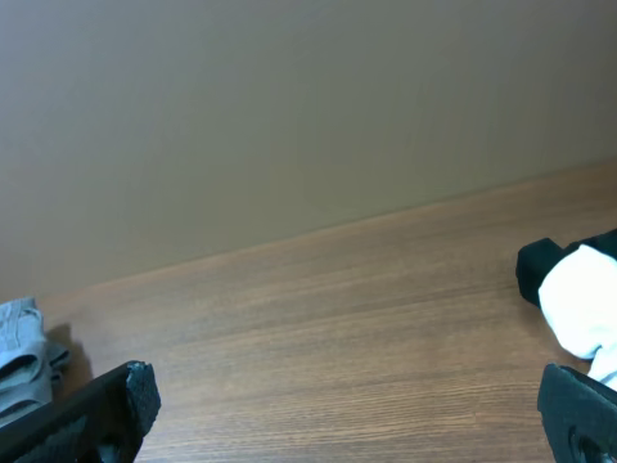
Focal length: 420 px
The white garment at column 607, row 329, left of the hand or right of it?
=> Right.
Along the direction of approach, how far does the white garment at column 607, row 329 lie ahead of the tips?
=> About 15.9 centimeters.
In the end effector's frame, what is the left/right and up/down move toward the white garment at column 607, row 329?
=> Right 17.6 centimeters and down 10.9 centimeters.
